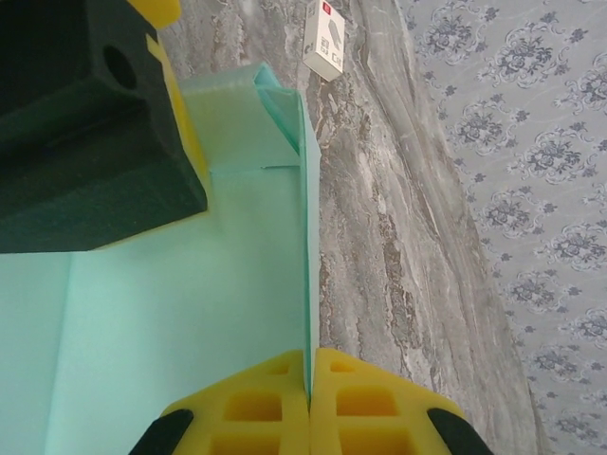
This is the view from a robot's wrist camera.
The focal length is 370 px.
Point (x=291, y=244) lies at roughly 13.5 centimetres from the camera.
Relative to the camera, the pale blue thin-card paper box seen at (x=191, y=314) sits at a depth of 13.6 centimetres.
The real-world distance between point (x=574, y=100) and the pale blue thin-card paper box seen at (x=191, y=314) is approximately 44.6 centimetres.
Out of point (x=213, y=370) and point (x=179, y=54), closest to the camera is point (x=213, y=370).
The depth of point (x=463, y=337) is 39.4 centimetres.
